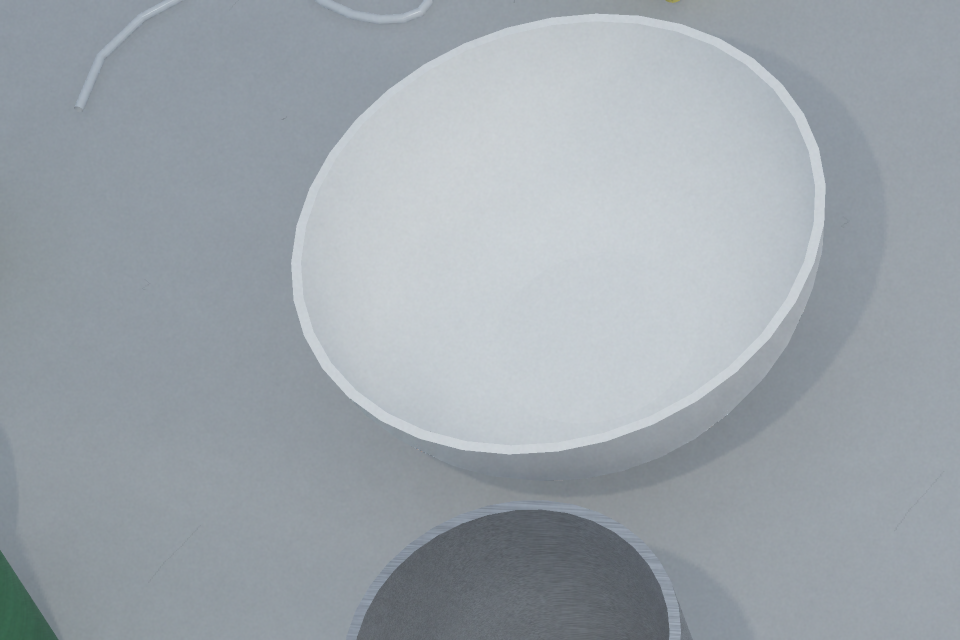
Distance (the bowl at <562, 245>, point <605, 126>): 3.9 centimeters
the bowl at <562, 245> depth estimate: 109.7 centimeters
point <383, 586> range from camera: 95.2 centimeters
